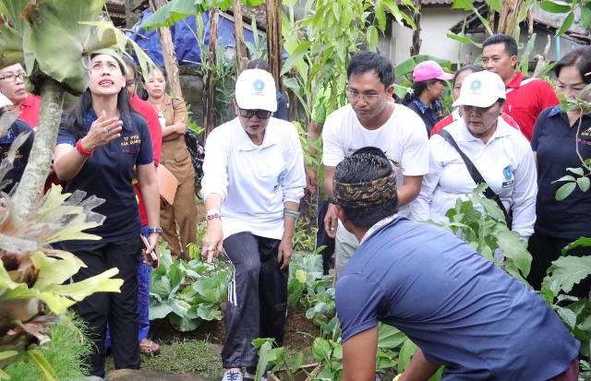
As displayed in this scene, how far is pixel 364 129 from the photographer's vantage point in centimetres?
408

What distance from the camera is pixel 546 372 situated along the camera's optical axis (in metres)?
2.41

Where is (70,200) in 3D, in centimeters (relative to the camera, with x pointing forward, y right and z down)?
(157, -49, 2)

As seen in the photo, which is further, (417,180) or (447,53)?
(447,53)

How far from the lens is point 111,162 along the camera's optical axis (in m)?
3.82

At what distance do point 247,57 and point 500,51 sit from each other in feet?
10.9

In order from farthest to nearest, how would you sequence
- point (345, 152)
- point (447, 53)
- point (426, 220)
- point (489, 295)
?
point (447, 53) → point (345, 152) → point (426, 220) → point (489, 295)

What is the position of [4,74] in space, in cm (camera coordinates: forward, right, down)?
(422, -173, -69)

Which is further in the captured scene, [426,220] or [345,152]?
[345,152]

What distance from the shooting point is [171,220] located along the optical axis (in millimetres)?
6449

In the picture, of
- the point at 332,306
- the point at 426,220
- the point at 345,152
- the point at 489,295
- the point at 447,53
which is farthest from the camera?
the point at 447,53

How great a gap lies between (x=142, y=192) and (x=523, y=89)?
270cm

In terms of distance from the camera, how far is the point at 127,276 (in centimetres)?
396

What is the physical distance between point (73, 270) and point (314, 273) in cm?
419

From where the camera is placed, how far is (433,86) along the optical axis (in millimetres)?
5793

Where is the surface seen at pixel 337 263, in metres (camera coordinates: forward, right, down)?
(4.61, 0.27, 0.47)

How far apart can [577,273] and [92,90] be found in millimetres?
2619

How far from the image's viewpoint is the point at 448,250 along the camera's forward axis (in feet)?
8.21

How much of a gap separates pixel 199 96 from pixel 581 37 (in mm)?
6276

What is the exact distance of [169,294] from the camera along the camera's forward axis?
5039 millimetres

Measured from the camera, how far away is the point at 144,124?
407 centimetres

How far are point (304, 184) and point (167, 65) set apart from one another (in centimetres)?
440

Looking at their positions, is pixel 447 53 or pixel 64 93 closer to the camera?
pixel 64 93
